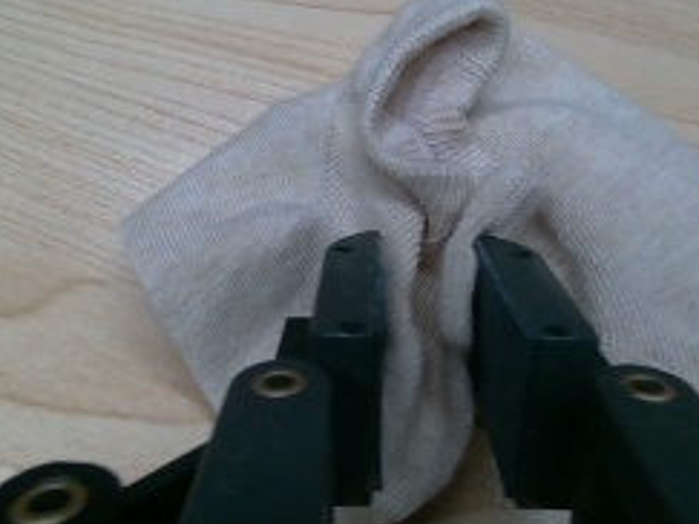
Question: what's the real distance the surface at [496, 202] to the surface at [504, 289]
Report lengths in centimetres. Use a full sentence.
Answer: Taking depth into account, the surface at [496, 202] and the surface at [504, 289] are 2.2 centimeters apart.

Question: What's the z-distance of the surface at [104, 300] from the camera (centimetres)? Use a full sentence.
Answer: The surface at [104, 300] appears at a camera distance of 12.1 centimeters.

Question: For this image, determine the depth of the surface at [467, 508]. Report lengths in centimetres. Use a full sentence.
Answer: The range from the camera to the surface at [467, 508] is 9.9 centimeters.

